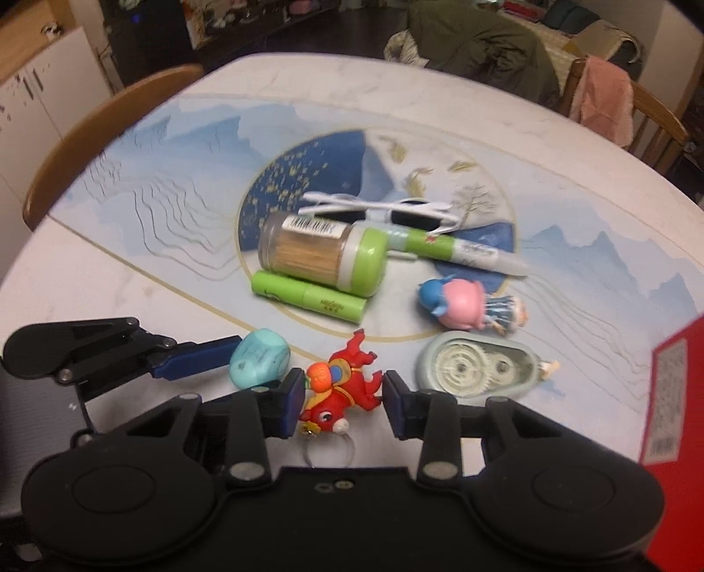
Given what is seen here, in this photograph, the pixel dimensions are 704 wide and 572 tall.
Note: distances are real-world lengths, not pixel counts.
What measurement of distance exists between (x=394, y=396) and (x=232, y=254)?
193 millimetres

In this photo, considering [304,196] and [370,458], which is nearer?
[370,458]

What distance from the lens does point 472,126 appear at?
0.335m

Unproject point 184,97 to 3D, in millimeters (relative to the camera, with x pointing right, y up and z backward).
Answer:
(-269, 340, -418)

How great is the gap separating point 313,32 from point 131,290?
11.698 ft

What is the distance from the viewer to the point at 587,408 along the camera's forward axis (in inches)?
7.17

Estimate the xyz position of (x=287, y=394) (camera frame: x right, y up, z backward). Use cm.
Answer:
(-2.0, -3.1, -10.6)

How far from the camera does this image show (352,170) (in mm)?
295

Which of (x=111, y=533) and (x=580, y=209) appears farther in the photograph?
(x=580, y=209)

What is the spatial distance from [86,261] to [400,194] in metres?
0.327

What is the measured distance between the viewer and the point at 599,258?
0.242 m

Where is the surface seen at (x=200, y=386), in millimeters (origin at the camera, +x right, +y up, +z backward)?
(-99, -58, -202)

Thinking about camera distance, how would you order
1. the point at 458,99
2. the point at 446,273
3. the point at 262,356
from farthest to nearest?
the point at 458,99 > the point at 446,273 > the point at 262,356

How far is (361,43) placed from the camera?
225.9 centimetres

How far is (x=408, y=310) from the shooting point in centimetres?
22.5

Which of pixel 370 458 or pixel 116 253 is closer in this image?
pixel 370 458

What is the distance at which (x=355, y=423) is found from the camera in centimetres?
19.0

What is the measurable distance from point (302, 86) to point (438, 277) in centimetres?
35.5

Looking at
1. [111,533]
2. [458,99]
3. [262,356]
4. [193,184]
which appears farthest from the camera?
[458,99]

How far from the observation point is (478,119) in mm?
343

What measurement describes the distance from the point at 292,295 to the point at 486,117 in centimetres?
34.3

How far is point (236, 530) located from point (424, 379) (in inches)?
6.38

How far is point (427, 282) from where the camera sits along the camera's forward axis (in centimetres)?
20.9
